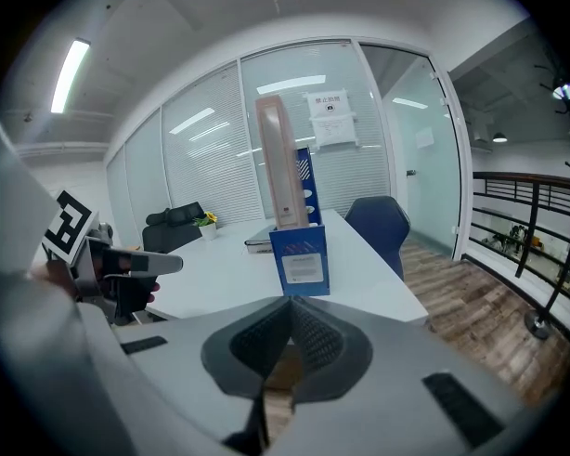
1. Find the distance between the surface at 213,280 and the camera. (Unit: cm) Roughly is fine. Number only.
35
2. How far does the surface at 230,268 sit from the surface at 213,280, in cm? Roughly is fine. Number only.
6
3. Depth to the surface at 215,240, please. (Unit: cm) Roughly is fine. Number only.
79
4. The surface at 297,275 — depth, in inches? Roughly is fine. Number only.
9
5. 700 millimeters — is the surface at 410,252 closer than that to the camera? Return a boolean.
false
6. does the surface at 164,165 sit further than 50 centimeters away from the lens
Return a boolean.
true
